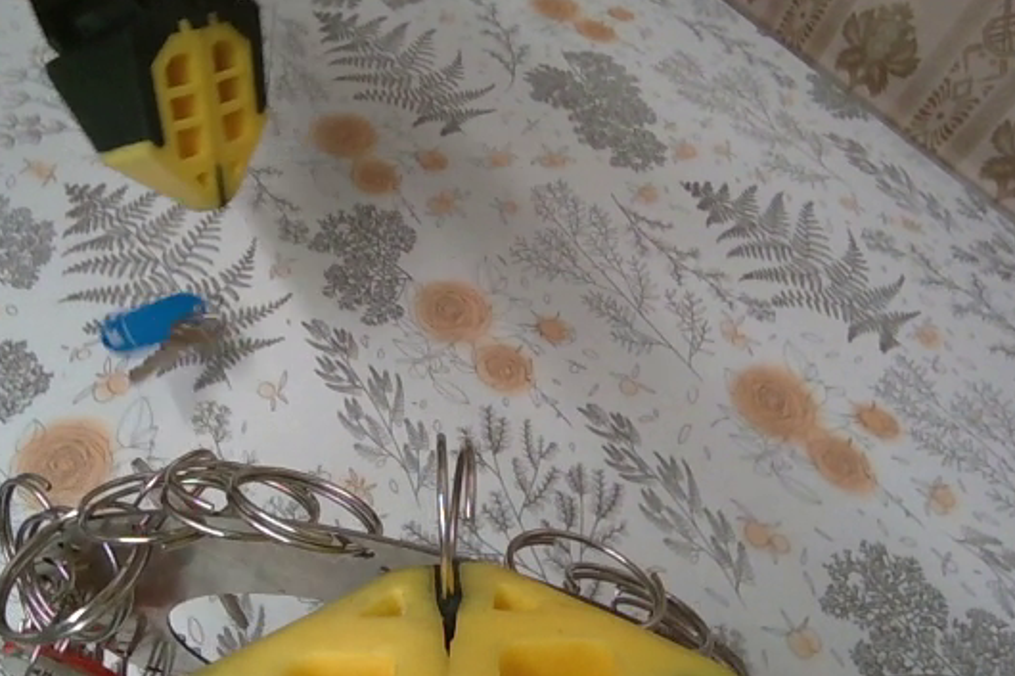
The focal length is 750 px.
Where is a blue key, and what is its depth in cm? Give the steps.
Location: (138, 328)
Edge pixels: (102, 340), (205, 306)
Size in pixels = sqrt((205 - 102)^2 + (340 - 306)^2) = 108 px
True size: about 4.9 cm
Depth = focal length * true size / size in pixels = 750 * 4.9 / 108 = 34.0 cm
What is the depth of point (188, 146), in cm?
25.0
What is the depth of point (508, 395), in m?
0.366
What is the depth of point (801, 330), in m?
0.419
